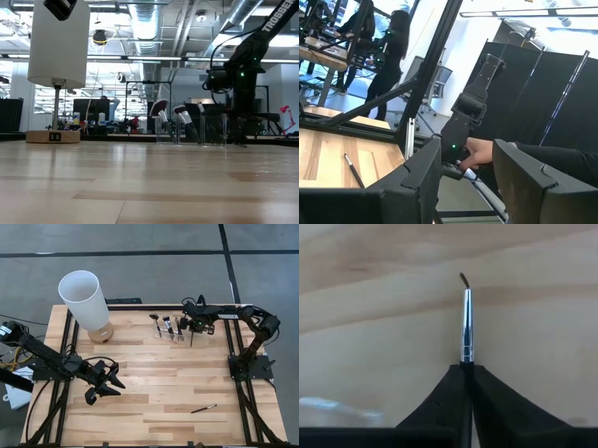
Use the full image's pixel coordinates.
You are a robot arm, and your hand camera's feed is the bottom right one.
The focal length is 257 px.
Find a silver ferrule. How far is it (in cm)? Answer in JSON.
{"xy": [465, 358], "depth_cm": 11.0}
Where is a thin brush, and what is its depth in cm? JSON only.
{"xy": [465, 329], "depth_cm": 11.0}
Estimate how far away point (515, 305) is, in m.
0.106
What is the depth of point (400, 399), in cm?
12.1
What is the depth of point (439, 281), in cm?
10.9
